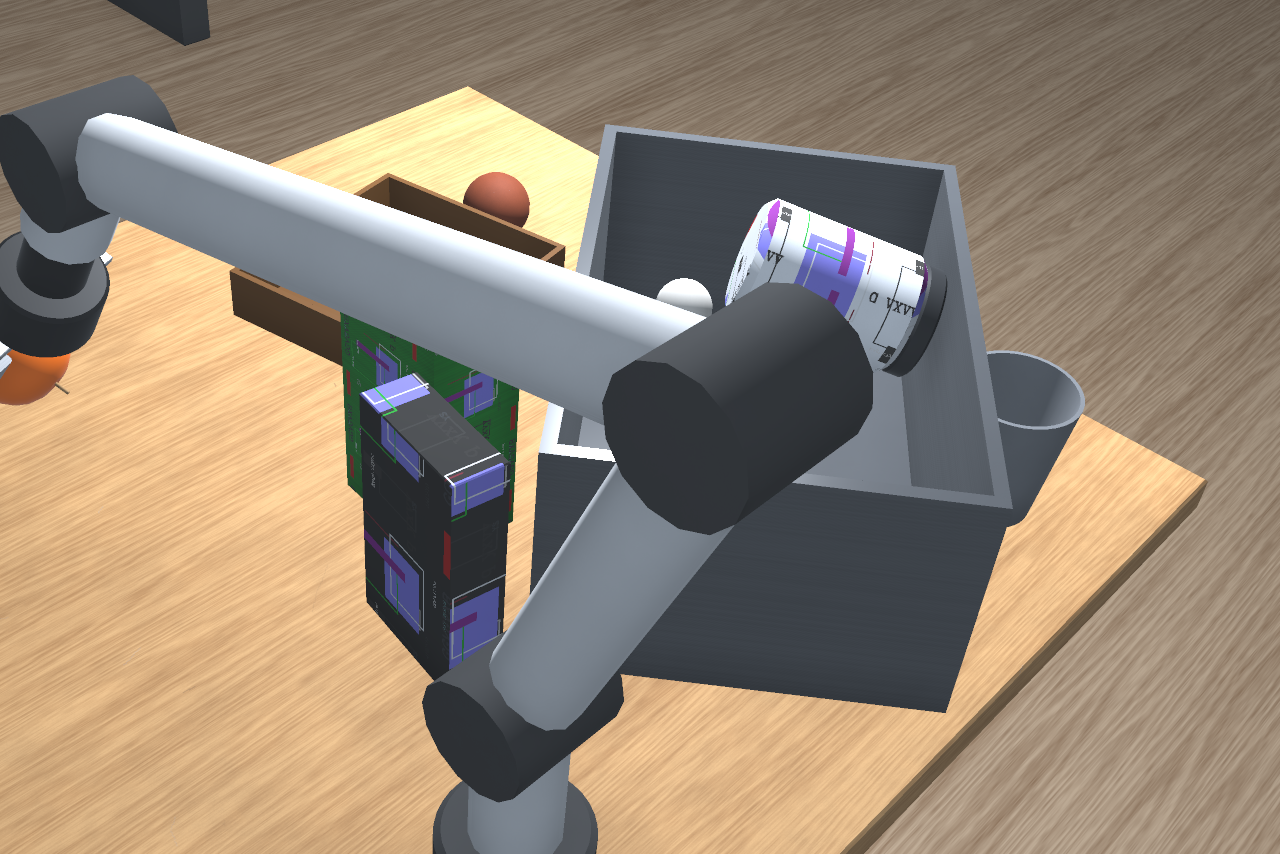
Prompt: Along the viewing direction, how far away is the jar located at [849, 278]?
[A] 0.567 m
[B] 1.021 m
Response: B

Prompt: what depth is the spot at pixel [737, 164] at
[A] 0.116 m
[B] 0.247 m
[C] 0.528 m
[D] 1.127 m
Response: D

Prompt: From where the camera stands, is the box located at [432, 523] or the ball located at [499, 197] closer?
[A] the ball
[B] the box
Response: B

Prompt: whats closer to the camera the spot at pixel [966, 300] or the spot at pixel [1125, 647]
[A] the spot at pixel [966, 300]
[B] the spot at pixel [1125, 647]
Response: A

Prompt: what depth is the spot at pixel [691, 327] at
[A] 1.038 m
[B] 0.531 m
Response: B

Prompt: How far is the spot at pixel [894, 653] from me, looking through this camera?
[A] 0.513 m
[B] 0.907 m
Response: B

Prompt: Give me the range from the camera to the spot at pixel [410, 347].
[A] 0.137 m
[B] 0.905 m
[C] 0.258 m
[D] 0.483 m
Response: B

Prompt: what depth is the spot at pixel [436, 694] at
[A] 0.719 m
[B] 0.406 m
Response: A

